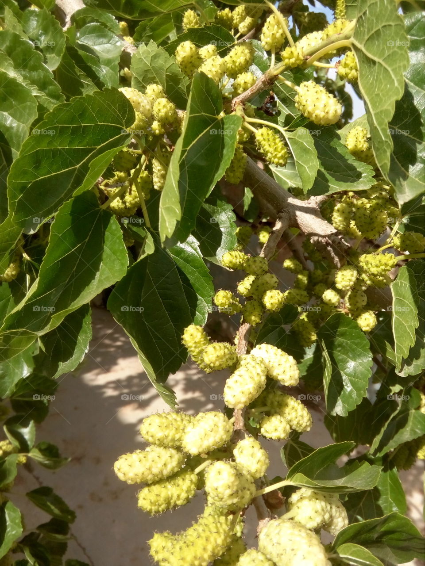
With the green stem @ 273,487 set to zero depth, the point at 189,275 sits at 50 mm.
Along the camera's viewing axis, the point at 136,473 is 195 mm out.
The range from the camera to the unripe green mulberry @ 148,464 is 195 mm.
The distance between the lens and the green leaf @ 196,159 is 196 mm.
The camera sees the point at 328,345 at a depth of 265 mm.
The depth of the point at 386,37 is 168 mm.
